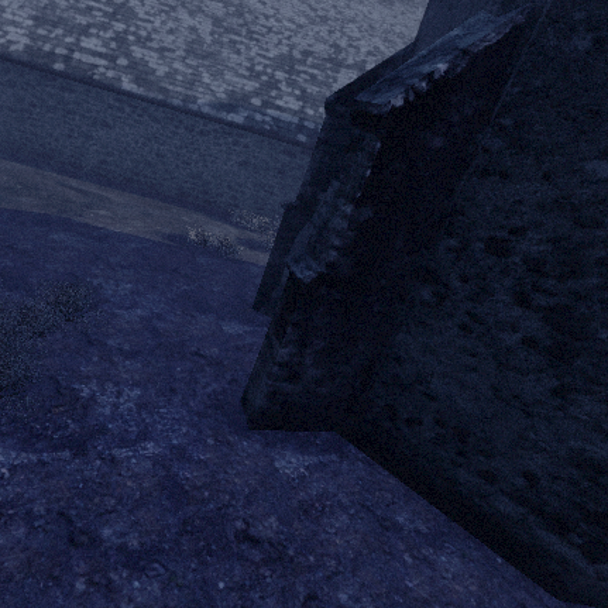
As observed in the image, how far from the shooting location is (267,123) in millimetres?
14957

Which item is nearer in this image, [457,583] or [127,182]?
[457,583]

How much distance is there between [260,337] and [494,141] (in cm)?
490

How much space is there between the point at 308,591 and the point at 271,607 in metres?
0.42

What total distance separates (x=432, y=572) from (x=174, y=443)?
316 centimetres

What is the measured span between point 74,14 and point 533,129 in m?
15.9

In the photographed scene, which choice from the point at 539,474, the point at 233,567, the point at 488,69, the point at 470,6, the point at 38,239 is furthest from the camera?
the point at 38,239

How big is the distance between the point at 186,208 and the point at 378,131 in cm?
1131

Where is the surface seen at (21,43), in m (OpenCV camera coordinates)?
(-8.89, -8.17, 13.58)

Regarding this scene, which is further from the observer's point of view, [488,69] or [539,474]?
[539,474]

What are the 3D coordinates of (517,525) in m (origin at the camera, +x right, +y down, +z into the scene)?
(2.34, 2.49, 5.27)

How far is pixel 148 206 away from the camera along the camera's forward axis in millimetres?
13639

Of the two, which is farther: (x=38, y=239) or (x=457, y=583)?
(x=38, y=239)

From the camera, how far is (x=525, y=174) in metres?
4.80

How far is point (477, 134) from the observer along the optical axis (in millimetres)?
4987

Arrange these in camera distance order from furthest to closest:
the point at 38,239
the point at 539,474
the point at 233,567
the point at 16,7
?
the point at 16,7 > the point at 38,239 > the point at 539,474 > the point at 233,567

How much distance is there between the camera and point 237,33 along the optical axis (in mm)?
16234

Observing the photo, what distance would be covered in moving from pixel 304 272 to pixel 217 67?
13.0 m

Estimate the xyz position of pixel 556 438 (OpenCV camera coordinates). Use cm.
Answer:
(254, 139, 494)

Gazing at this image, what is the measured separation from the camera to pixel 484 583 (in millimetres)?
4982

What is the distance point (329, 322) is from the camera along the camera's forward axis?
5520mm

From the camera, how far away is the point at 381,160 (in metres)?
4.75

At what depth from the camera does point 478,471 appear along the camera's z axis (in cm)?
543
